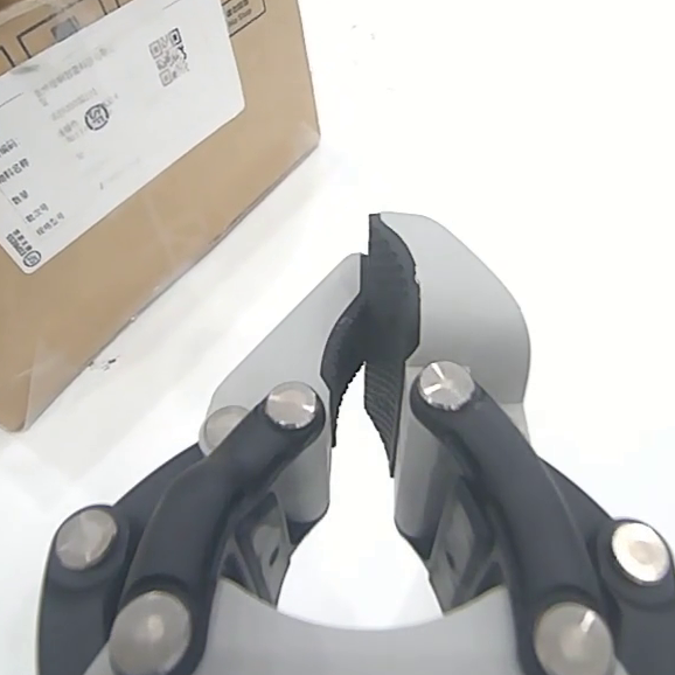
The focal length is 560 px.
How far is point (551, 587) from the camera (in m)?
0.063
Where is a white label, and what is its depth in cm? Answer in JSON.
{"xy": [46, 148], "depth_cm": 21.2}
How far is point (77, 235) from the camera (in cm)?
24.1
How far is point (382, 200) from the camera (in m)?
0.336
